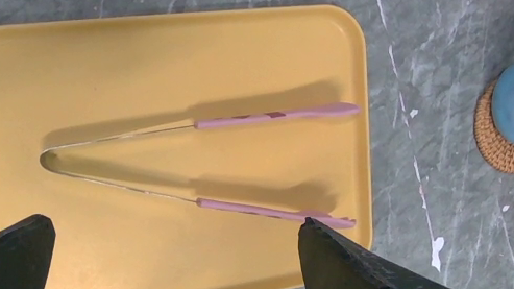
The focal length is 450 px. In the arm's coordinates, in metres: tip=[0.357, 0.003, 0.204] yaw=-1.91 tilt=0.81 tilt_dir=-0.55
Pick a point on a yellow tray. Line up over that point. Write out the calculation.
Yellow tray: pixel (68, 80)
Where the gripper would land: (127, 169)
Offset right in the picture: about -0.042 m
Offset up in the picture: about 0.064 m
Picture right, in the arm's axes = (cos(yaw), sin(yaw)) = (cos(-1.91), sin(-1.91)) = (-0.333, -0.943)
Picture up, in the arm's axes = (-sin(yaw), cos(yaw)) = (0.943, -0.333)
Move = offset right * picture right + offset up * picture up = -0.042 * (-0.333, -0.943) + 0.064 * (0.943, -0.333) = (0.074, 0.018) m
New position = tip + move = (0.357, 0.003) + (0.074, 0.018) = (0.431, 0.021) m
Distance to move = sqrt(0.074^2 + 0.018^2) = 0.076 m
Already lined up (within 0.02 m)? 0.076 >= 0.02, so no
